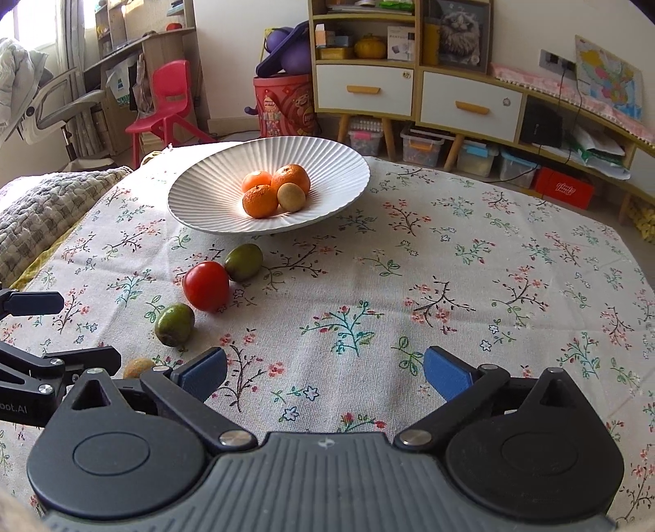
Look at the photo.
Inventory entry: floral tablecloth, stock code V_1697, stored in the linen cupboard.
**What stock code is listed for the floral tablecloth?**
The stock code listed for the floral tablecloth is V_1697.

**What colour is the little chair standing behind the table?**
Pinkish red

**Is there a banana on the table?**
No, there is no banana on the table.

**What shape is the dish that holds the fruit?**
Round, with a ribbed surface

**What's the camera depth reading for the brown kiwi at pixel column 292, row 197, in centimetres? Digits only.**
27.8

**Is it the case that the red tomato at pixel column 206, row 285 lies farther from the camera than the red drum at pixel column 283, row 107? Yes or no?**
No

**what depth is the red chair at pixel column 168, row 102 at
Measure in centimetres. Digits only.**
116.8

